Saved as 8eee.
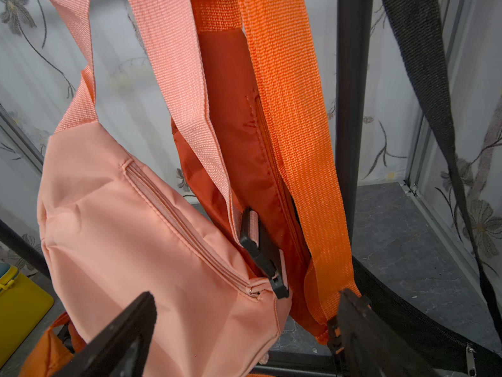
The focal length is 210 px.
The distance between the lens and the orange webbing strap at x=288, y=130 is 12.1 cm.
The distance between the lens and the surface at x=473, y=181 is 45.3 cm.
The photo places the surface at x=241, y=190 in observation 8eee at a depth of 16.9 cm.
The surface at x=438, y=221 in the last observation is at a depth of 52.2 cm.
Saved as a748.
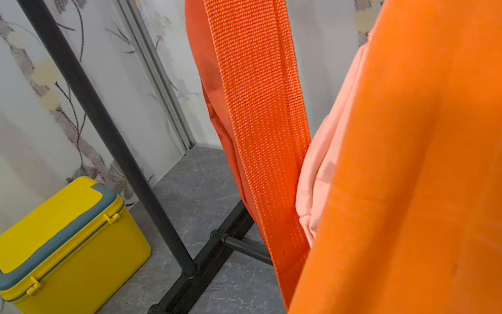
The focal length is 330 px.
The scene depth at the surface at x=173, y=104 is 96.0 cm.
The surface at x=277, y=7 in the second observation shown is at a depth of 15.6 cm.
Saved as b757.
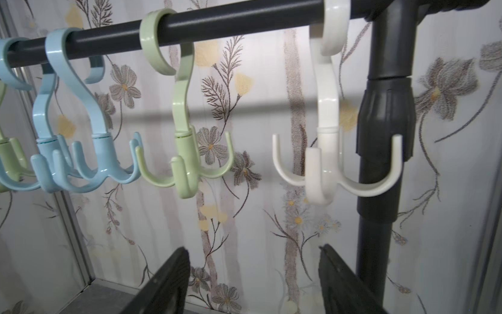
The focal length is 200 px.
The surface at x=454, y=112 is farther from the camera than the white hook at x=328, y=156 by 23.6 cm.
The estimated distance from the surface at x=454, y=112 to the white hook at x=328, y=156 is 40.9 cm.
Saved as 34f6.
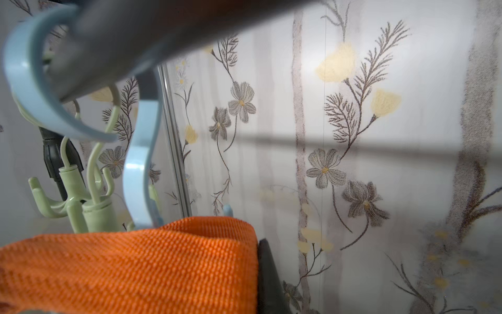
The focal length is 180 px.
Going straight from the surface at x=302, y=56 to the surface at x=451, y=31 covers 24.1 cm.
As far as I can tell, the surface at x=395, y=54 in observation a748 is 8.9 cm from the camera.
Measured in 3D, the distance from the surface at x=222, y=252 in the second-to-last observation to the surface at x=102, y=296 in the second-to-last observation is 51.1 cm.
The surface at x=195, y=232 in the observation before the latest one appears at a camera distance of 65.4 cm.
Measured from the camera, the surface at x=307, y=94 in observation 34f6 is 42.2 cm away.
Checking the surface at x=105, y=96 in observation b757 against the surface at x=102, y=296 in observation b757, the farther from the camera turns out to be the surface at x=102, y=296 in observation b757.
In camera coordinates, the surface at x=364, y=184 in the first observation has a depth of 65.7 cm.
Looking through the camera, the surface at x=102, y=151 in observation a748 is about 82.8 cm away.
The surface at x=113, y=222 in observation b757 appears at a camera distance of 74.8 cm.
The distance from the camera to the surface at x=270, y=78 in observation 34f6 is 46.4 cm.
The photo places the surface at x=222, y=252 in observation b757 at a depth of 64.7 cm.
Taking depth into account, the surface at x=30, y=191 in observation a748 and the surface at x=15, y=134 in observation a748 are 11.4 cm apart.
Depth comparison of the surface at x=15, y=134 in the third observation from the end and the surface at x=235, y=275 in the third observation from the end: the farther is the surface at x=15, y=134 in the third observation from the end.
